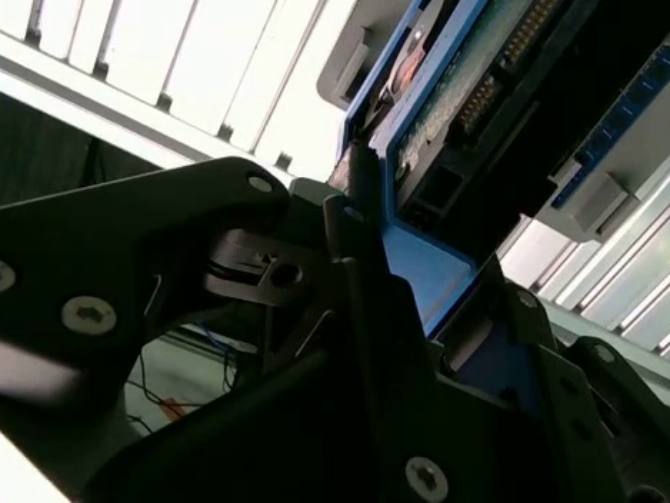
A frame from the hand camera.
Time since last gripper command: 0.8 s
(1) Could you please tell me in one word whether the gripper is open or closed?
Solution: Closed
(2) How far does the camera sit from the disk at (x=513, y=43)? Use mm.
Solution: Roughly 110 millimeters from the viewpoint.
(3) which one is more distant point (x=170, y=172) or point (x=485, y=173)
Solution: It's point (x=485, y=173).
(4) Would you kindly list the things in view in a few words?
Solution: Black gripper, blue frame, electronic parts, slatted white surface, wires
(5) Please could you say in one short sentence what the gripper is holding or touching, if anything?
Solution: The gripper appears to be touching the edge of a blue frame.
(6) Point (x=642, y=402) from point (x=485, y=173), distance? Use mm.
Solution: They're about 56 millimeters apart.
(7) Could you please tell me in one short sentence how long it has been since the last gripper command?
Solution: It has been 0.8 s since the last gripper command.
